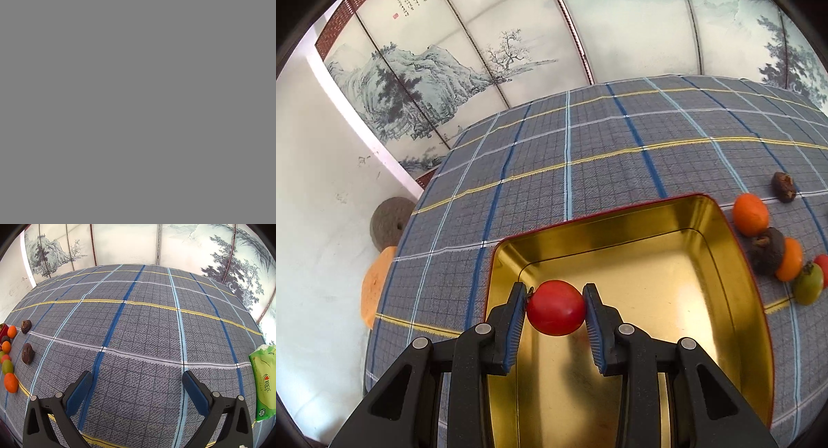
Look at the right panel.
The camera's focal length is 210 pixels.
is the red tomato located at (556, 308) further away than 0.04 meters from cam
yes

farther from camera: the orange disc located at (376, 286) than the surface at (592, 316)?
yes

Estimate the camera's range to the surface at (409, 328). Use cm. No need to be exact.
21 centimeters

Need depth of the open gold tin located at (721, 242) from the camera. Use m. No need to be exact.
0.12 meters

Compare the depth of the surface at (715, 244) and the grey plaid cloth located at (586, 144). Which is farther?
the grey plaid cloth located at (586, 144)

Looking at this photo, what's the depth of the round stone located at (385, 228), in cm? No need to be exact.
113 centimeters

